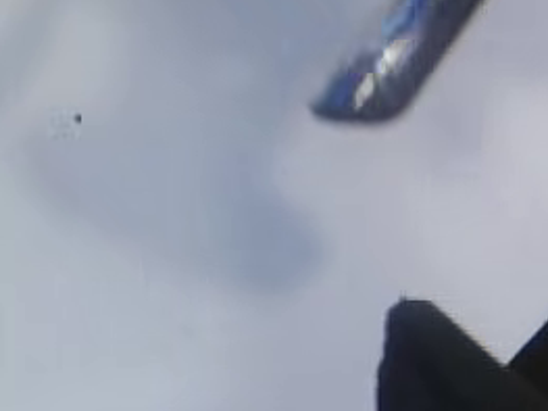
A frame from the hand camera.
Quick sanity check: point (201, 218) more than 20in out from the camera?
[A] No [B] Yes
A

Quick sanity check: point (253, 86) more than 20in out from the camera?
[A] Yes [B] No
B

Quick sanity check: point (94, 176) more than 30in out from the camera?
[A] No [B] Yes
A

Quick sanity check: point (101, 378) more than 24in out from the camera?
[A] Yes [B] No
B

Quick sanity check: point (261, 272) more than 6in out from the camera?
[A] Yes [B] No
A

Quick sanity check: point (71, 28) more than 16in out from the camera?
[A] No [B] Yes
A

